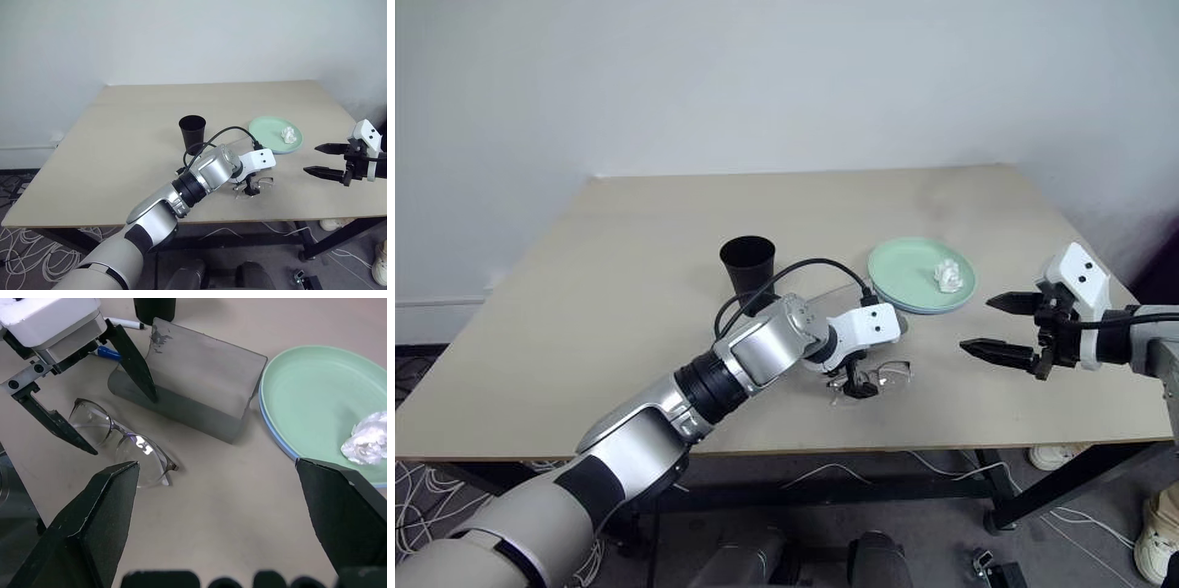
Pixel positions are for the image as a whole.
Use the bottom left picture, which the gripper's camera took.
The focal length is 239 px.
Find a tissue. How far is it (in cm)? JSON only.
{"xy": [366, 443], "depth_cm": 21.5}
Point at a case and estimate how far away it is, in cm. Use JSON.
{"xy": [200, 386], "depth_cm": 25.3}
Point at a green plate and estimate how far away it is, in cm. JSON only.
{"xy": [314, 401], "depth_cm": 27.4}
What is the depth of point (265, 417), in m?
0.234
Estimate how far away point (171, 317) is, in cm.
30.1
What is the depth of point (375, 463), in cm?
21.2
